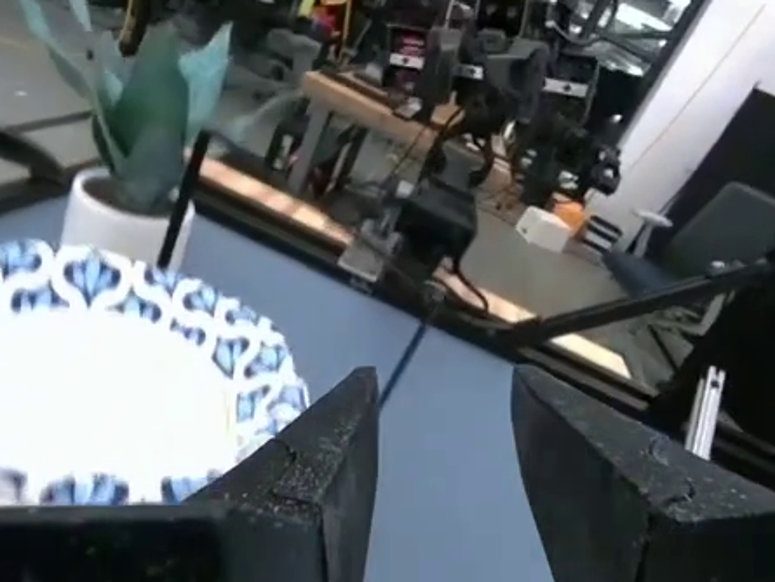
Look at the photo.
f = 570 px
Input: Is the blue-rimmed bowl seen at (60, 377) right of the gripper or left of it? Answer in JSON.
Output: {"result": "left"}
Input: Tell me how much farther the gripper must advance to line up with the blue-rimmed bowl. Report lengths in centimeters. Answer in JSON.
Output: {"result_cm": 15.3}
